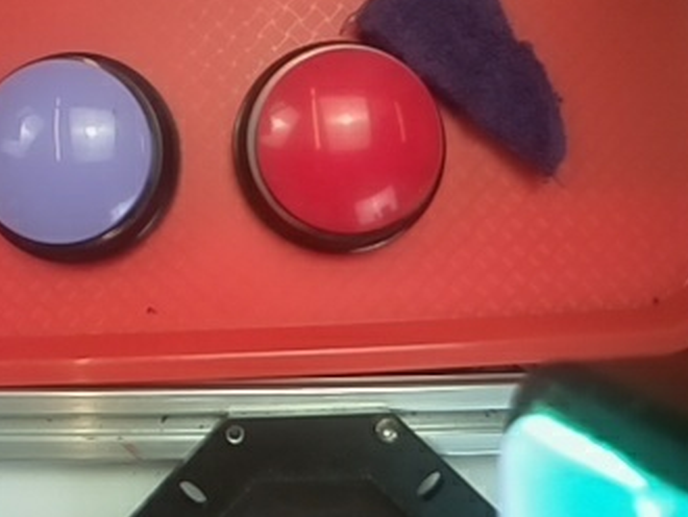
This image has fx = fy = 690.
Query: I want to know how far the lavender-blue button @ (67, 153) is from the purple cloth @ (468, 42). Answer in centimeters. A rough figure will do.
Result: 17
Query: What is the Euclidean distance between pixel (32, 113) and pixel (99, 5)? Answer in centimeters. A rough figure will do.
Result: 6
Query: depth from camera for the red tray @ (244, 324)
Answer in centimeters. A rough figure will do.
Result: 29
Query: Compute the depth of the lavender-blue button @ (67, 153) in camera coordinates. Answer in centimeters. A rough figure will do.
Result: 25
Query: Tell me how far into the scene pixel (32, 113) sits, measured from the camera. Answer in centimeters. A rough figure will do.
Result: 25
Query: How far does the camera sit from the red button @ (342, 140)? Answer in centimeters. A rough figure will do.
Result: 27
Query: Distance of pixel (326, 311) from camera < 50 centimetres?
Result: Yes
